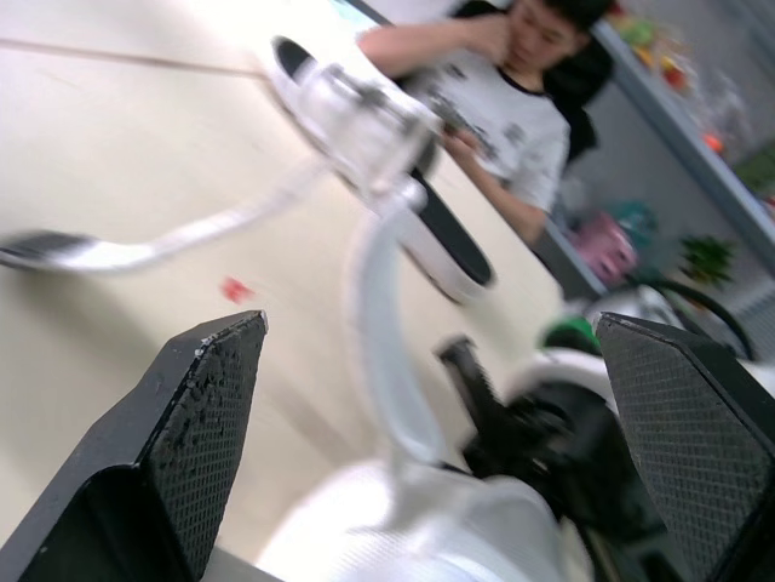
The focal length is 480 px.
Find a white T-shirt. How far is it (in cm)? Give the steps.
Location: (517, 124)
Edge pixels: (442, 59), (559, 175)
Size in pixels = √((559 − 442)² + (175 − 59)²) = 165 px
Real size ≈ 37.4 cm
Distance from the camera = focal length × real size ÷ size in pixels = 480 × 37.4 ÷ 165 = 108.8 cm
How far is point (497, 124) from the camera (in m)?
1.051
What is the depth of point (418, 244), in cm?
36.7
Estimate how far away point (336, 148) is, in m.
0.364
